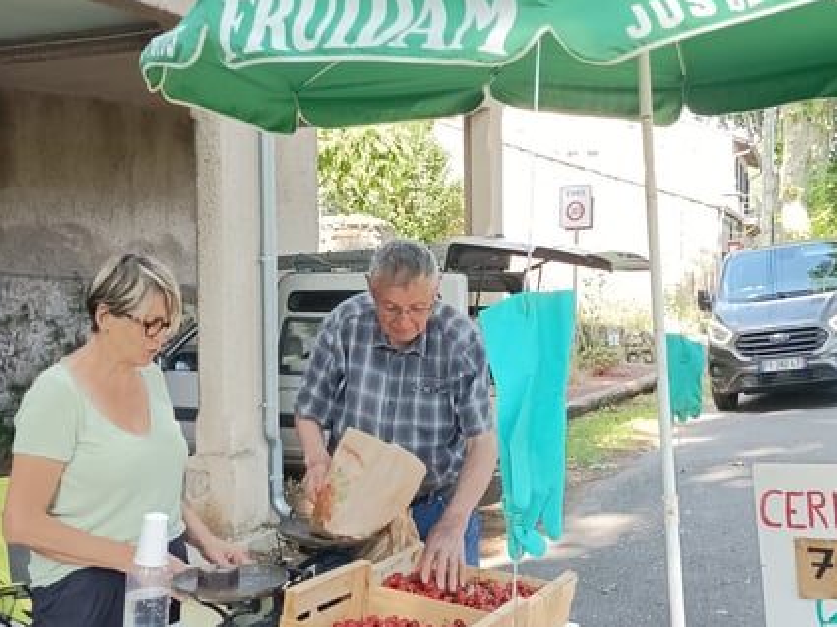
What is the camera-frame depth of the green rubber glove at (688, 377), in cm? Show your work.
Edges: (681, 333), (686, 421)
True span across the line of sight ≈ 28.7 cm
Apparent span = √((686 − 681)² + (421 − 333)²) = 88 px
Focal length ≈ 1010 px
Distance = focal length × true span ÷ apparent span = 1010 × 28.7 ÷ 88 = 329.4 cm
